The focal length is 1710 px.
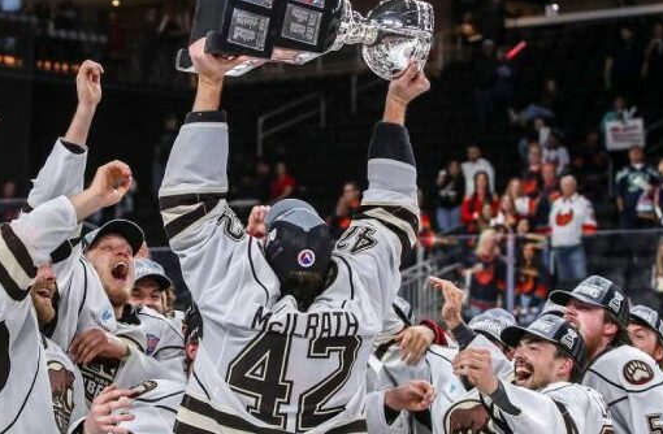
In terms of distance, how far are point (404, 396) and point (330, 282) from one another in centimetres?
92

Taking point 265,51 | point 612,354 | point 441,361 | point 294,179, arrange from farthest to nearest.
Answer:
point 294,179 > point 441,361 > point 612,354 > point 265,51

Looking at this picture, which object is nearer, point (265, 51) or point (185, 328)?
point (265, 51)

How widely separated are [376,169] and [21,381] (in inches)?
60.6

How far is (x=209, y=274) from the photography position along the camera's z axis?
5.46m

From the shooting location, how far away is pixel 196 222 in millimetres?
5418

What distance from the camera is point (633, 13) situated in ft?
90.2

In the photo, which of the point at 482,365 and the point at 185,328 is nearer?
the point at 482,365

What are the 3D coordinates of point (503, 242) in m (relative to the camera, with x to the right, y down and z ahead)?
(1.54, 0.23, 15.35)

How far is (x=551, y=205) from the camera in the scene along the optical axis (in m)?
17.5

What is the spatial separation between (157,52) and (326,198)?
5128 millimetres

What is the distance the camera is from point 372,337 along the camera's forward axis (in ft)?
18.2

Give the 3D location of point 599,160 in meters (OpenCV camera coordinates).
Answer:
(3.44, -0.72, 21.98)

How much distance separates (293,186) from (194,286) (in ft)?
59.3

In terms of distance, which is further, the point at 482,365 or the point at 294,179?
the point at 294,179

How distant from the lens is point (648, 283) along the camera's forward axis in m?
14.3

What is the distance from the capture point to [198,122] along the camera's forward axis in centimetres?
543

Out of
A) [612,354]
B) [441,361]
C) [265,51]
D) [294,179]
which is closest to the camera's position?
[265,51]

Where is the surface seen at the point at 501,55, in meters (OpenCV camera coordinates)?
(2.53, -2.41, 25.59)

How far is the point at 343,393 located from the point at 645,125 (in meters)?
18.7

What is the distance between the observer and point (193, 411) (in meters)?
5.47

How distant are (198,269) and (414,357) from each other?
198cm

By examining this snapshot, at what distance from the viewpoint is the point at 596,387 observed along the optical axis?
679 cm
